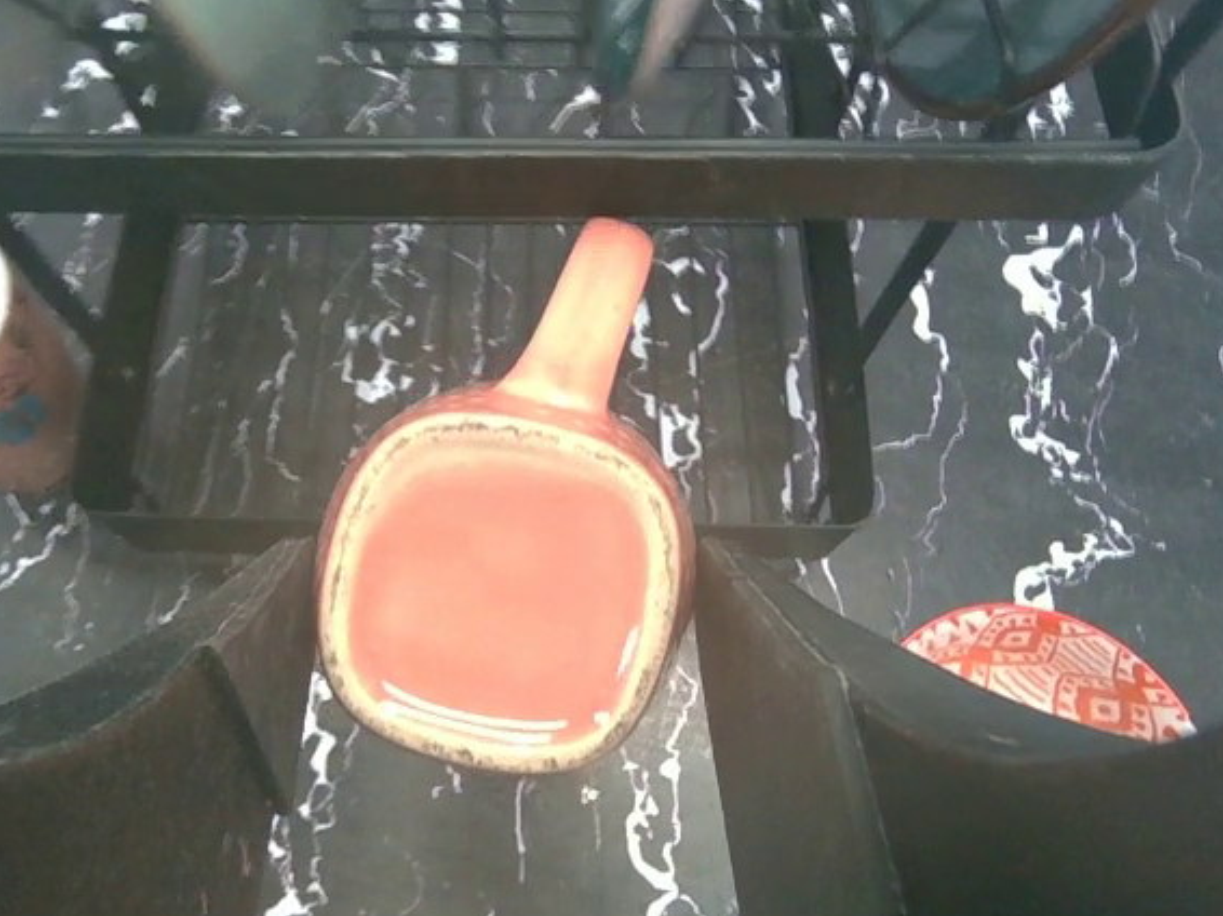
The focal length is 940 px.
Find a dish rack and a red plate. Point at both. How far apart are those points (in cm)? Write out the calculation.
Dish rack: pixel (748, 158), depth: about 15.7 cm
Red plate: pixel (1036, 655), depth: about 33.1 cm
Gap across the image: about 19.0 cm
Depth gap = 33.1 - 15.7 = 17.4 cm
Total distance = sqrt(gap across the image^2 + depth gap^2) = sqrt(19.0^2 + 17.4^2) = 25.8 cm
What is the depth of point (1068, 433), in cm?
40.1
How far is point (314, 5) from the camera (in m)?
0.161
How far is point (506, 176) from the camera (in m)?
0.162
